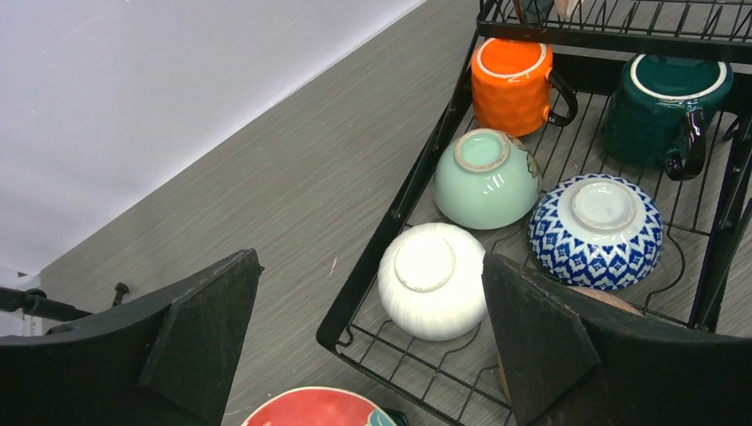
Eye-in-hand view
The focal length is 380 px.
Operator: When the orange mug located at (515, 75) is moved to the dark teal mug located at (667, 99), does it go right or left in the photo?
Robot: Right
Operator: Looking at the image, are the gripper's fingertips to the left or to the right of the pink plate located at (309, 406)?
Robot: Right
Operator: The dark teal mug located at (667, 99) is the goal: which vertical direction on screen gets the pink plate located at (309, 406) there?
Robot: Up
